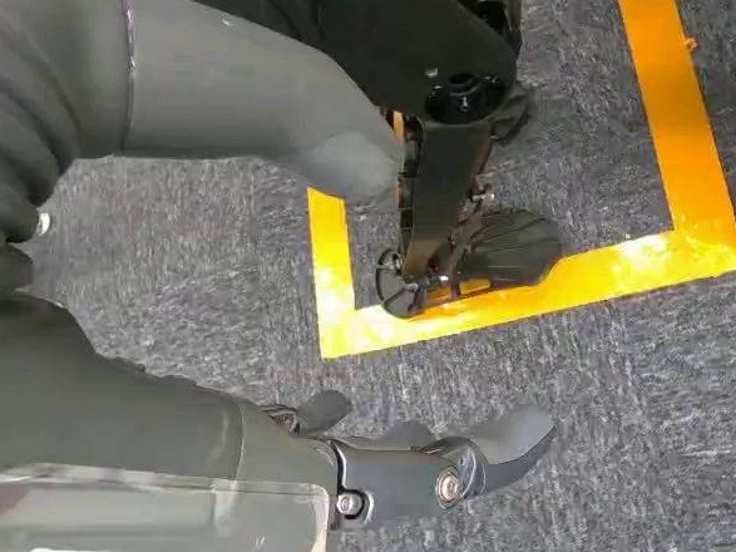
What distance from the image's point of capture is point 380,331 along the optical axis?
764 mm

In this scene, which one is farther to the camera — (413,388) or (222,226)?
(222,226)

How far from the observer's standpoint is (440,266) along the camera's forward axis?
643 millimetres

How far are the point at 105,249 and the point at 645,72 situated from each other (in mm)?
976

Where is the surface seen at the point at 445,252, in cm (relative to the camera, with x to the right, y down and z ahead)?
(8.7, -2.6, 60.0)

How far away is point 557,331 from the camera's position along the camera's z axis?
64.9 cm

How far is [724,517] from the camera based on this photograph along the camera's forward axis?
52.8 cm

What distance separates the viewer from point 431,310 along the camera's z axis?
0.732m

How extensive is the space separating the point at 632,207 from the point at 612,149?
0.082m

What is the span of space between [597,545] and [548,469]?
0.306 ft

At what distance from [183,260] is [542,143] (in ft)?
2.084

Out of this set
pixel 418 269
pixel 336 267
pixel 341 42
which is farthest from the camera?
pixel 336 267

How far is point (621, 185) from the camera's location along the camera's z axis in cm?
65.2

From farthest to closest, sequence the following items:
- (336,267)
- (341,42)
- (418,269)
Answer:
(336,267) > (418,269) > (341,42)

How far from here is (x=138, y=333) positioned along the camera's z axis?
0.992m

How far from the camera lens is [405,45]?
11.27 inches

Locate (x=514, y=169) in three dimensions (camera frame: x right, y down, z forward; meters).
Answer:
(0.199, -0.143, 0.723)

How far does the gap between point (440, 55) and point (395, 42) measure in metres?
0.028

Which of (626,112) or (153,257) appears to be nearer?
(626,112)

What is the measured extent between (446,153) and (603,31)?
1.522 feet

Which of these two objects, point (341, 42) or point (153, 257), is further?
point (153, 257)

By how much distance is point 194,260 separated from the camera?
968 millimetres

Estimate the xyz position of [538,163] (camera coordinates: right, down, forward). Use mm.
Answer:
(227, -149, 708)
